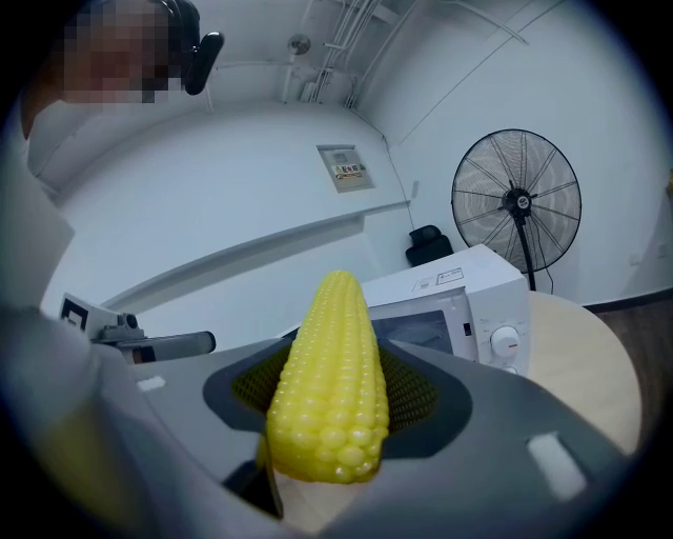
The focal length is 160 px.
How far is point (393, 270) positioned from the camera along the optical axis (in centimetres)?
138.0

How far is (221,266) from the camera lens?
0.989 metres

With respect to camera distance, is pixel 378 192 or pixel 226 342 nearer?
pixel 226 342

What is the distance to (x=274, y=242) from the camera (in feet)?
3.798

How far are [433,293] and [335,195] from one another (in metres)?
1.205

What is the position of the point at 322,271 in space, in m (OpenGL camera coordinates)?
(-0.118, -0.050, -1.251)

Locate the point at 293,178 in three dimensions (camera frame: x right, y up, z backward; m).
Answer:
(-0.341, 0.679, -1.139)

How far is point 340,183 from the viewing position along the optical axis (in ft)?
4.325

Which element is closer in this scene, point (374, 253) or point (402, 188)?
point (374, 253)

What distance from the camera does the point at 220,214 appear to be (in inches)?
35.75

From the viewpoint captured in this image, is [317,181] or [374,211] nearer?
[317,181]

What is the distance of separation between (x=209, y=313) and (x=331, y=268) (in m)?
0.968

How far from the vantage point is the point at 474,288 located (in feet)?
0.538

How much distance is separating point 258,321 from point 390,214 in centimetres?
147.4

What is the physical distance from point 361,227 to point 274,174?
2.843ft

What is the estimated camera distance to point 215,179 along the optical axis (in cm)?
91.7

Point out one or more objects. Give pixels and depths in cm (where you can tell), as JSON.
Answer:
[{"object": "microwave", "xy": [452, 300], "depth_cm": 20.7}, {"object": "corn", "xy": [332, 391], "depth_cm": 5.8}, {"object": "standing fan", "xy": [516, 199]}]

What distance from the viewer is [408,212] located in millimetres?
1566
